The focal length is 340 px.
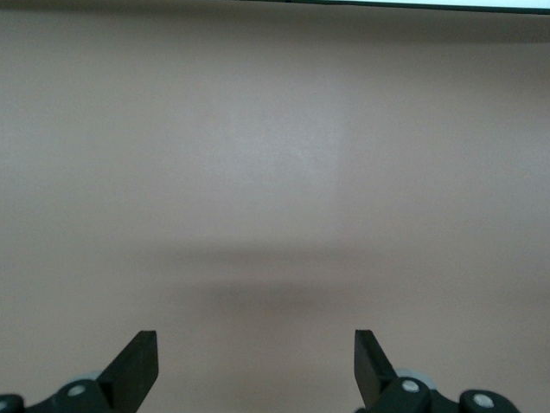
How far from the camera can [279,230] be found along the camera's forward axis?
0.581 meters

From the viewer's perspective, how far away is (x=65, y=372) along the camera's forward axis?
586mm

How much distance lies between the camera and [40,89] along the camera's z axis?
56.7cm

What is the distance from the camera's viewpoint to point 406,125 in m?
0.577

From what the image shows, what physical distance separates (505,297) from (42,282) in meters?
0.818

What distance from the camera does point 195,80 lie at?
0.569 metres

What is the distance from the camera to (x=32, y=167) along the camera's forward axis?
572 mm

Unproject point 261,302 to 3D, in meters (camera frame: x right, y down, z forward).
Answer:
(-0.023, 0.168, 0.586)

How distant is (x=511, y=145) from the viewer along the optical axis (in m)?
0.580

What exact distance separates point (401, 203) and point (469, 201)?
0.121 meters

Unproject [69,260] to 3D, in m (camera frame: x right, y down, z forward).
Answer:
(-0.357, 0.093, 0.579)

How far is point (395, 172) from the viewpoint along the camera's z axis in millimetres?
580

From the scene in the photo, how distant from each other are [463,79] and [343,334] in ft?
1.612

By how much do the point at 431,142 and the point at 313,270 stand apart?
0.302 metres

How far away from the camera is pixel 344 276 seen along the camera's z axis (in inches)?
23.05

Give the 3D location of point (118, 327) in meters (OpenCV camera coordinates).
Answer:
(-0.274, 0.213, 0.584)

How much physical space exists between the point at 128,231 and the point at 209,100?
0.265 metres

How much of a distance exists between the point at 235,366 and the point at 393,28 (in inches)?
25.52
